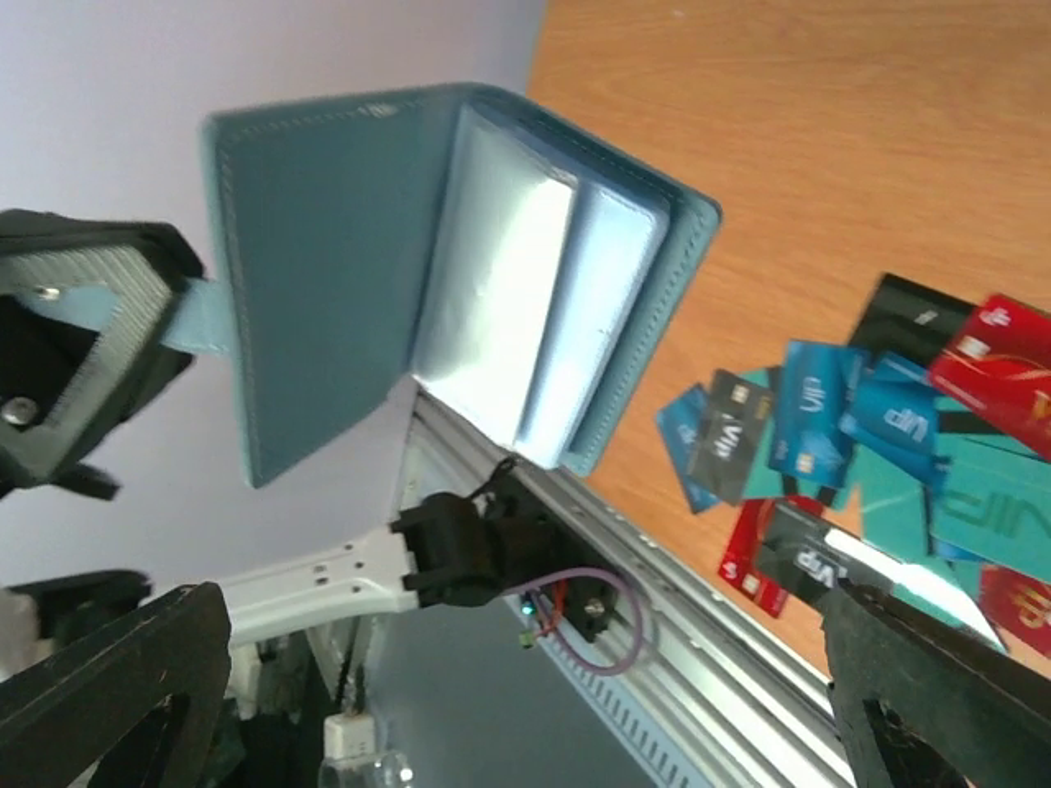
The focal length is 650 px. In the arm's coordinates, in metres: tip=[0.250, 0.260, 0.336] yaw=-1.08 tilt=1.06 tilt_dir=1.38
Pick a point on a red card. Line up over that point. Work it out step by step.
Red card: pixel (994, 368)
Spot straight below the gripper: right of the picture
Offset right in the picture ≈ -0.040 m
Offset up in the picture ≈ 0.074 m
Picture right, in the arm's axes = (cos(yaw), sin(yaw)) = (cos(-1.08), sin(-1.08)) = (0.471, -0.882)
Picture up, in the arm's axes = (-sin(yaw), cos(yaw)) = (0.882, 0.471)
Move = offset right × picture right + offset up × picture up = -0.040 × (0.471, -0.882) + 0.074 × (0.882, 0.471) = (0.046, 0.070) m
Target = tip + move = (0.250, 0.260) + (0.046, 0.070) = (0.296, 0.330) m
Length of the move = √(0.046² + 0.070²) = 0.084 m
Lined up before moving (within 0.02 m)? 0.084 ≥ 0.02, so no
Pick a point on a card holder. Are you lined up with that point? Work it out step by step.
Card holder: pixel (417, 230)
Spot straight below the gripper: right of the picture
Offset right in the picture ≈ -0.079 m
Offset up in the picture ≈ 0.088 m
Picture right, in the arm's axes = (cos(yaw), sin(yaw)) = (cos(-1.08), sin(-1.08)) = (0.471, -0.882)
Picture up, in the arm's axes = (-sin(yaw), cos(yaw)) = (0.882, 0.471)
Move = offset right × picture right + offset up × picture up = -0.079 × (0.471, -0.882) + 0.088 × (0.882, 0.471) = (0.040, 0.111) m
Target = tip + move = (0.250, 0.260) + (0.040, 0.111) = (0.290, 0.371) m
Length of the move = √(0.040² + 0.111²) = 0.118 m
Lined up (within 0.02 m)? 0.118 ≥ 0.02, so no
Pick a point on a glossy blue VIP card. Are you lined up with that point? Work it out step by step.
Glossy blue VIP card: pixel (812, 450)
Spot straight below the gripper: right of the picture
Offset right in the picture ≈ -0.143 m
Offset up in the picture ≈ 0.036 m
Picture right, in the arm's axes = (cos(yaw), sin(yaw)) = (cos(-1.08), sin(-1.08)) = (0.471, -0.882)
Picture up, in the arm's axes = (-sin(yaw), cos(yaw)) = (0.882, 0.471)
Move = offset right × picture right + offset up × picture up = -0.143 × (0.471, -0.882) + 0.036 × (0.882, 0.471) = (-0.036, 0.143) m
Target = tip + move = (0.250, 0.260) + (-0.036, 0.143) = (0.214, 0.403) m
Length of the move = √((-0.036)² + 0.143²) = 0.147 m
Lined up (within 0.02 m)? 0.147 ≥ 0.02, so no
